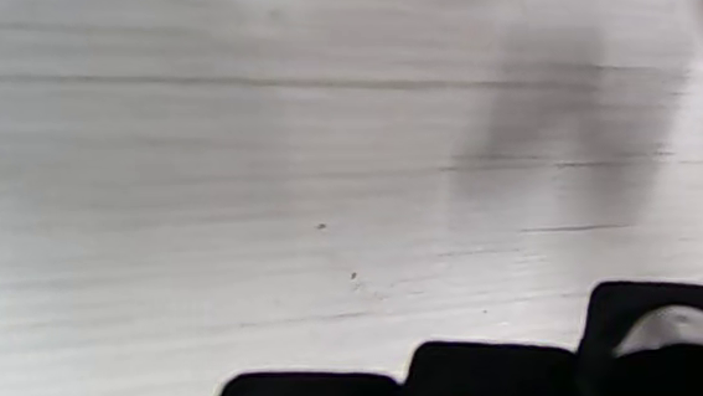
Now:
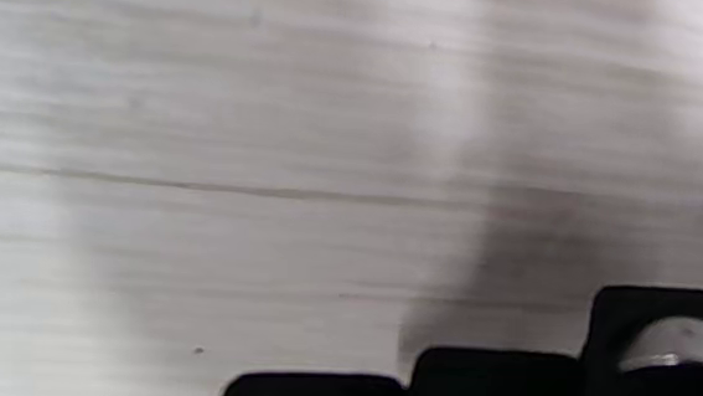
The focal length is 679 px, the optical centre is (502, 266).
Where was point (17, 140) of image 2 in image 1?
[179, 53]
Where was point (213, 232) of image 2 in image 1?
[338, 123]
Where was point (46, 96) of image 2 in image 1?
[206, 11]
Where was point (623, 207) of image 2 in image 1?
[661, 79]
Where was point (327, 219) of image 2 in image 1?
[431, 105]
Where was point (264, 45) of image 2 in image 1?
out of view
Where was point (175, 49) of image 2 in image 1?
out of view
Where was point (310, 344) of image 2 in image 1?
[408, 213]
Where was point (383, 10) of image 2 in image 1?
out of view
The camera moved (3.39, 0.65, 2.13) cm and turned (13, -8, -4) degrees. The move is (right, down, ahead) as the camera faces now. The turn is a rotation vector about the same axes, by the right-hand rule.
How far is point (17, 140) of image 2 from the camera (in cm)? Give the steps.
Match in image 1: (179, 53)
Lens distortion: small
Corrected for the turn = (179, 53) rotated by (-13, 8, 4) degrees = (309, 204)
Shift in x = 309 - 17 = 292 px
Pixels from centre = 309 - 502 = -193 px
Depth = (focal length × move right - pixels from centre × move ahead) / shift = (679 × 3.39 - (-193) × 2.13) / 292 = (2301.81 - (-411.09)) / 292 = 2712.9 / 292 = 9.3 cm
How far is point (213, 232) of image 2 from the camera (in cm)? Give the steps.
Match in image 1: (338, 123)
Lens distortion: small
Corrected for the turn = (338, 123) rotated by (-13, 8, 4) degrees = (443, 273)
Shift in x = 443 - 213 = 230 px
Pixels from centre = 443 - 502 = -59 px
Depth = (focal length × move right - pixels from centre × move ahead) / shift = (679 × 3.39 - (-59) × 2.13) / 230 = (2301.81 - (-125.67)) / 230 = 2427.48 / 230 = 10.6 cm
